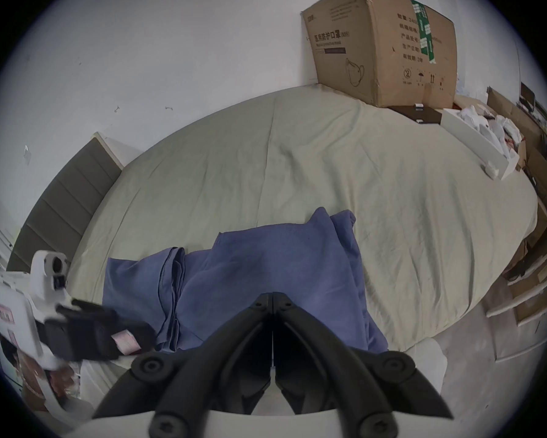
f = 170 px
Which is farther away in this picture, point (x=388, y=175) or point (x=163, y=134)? point (x=163, y=134)
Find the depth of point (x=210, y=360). approx. 4.5 centimeters
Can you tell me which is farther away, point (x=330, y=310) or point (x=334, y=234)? point (x=334, y=234)
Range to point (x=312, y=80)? approx. 84.1 centimeters
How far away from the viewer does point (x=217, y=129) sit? approx. 62.1 centimeters
